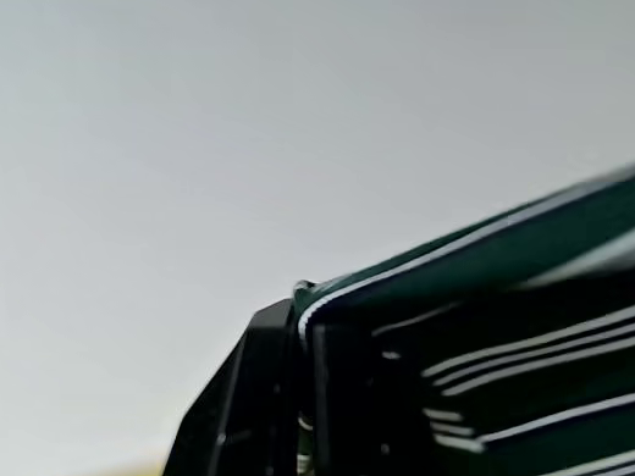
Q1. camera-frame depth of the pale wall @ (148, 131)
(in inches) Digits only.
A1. 15.8

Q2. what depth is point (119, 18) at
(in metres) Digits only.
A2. 0.377

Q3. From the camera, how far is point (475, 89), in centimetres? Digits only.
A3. 43.2

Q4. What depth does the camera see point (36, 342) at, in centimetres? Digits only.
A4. 41.2

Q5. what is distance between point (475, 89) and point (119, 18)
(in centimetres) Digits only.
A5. 38.1

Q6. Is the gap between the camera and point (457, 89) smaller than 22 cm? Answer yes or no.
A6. no

